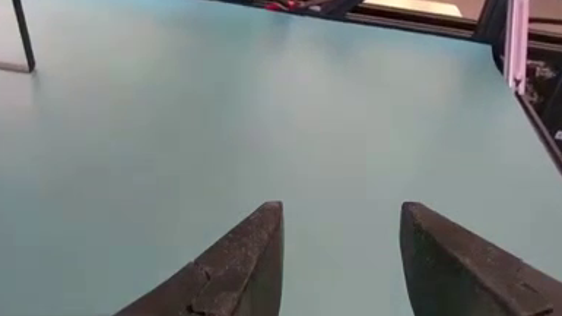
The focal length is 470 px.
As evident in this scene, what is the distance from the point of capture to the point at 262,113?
0.461 meters

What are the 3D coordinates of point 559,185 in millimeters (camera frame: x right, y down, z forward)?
(258, 25, 426)

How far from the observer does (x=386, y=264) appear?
13.21 inches

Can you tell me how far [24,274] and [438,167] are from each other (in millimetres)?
333

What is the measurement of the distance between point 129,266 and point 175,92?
210 millimetres

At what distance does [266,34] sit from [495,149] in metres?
0.305

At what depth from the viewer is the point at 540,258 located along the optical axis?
13.91 inches

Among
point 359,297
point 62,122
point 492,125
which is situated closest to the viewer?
point 359,297

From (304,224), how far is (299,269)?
1.65 inches

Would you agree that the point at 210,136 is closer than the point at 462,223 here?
No

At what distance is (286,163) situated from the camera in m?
0.409

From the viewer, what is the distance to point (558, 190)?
1.370ft

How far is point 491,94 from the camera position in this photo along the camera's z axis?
0.540m

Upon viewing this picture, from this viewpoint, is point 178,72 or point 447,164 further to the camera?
point 178,72

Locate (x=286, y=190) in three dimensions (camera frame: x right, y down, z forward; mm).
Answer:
(5, 26, 382)

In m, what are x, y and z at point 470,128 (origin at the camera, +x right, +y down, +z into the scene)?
(0.197, -0.031, 0.481)

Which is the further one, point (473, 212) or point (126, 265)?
point (473, 212)

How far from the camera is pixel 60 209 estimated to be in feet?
1.127

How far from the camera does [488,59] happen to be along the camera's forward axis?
24.15 inches

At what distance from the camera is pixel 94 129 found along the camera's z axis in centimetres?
41.7

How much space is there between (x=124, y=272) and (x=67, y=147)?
0.463 feet

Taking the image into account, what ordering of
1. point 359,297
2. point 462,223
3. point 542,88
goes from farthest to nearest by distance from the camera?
1. point 542,88
2. point 462,223
3. point 359,297

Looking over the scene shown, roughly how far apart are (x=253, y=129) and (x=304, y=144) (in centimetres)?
5.0
